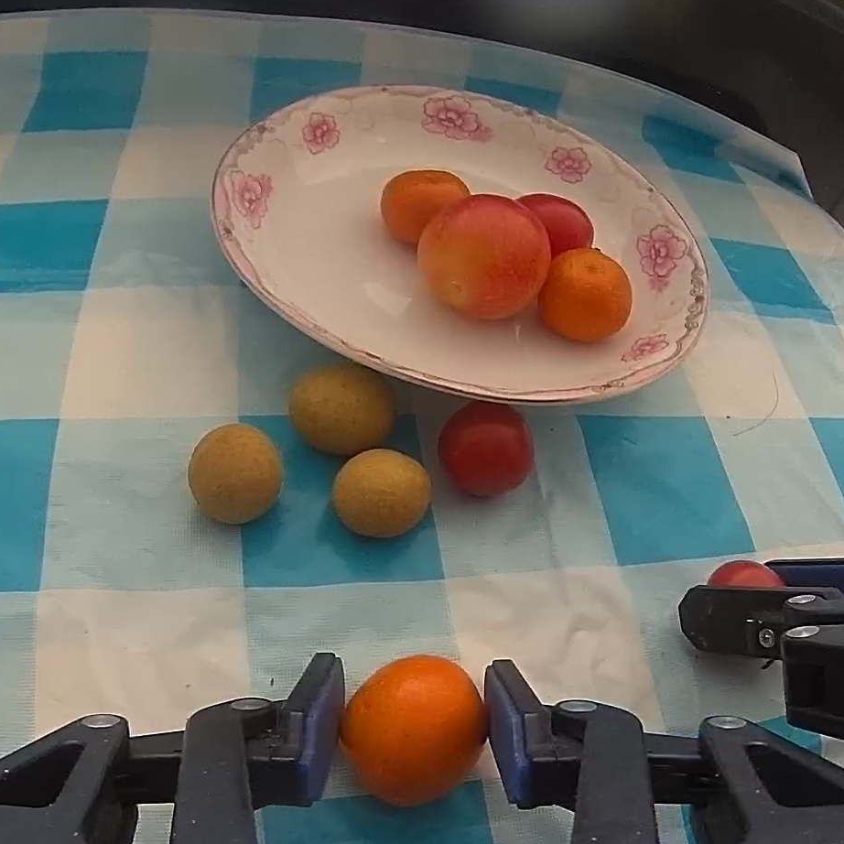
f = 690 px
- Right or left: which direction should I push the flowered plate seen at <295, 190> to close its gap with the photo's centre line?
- Right
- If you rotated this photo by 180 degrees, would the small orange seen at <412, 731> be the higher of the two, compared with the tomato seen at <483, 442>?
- Yes
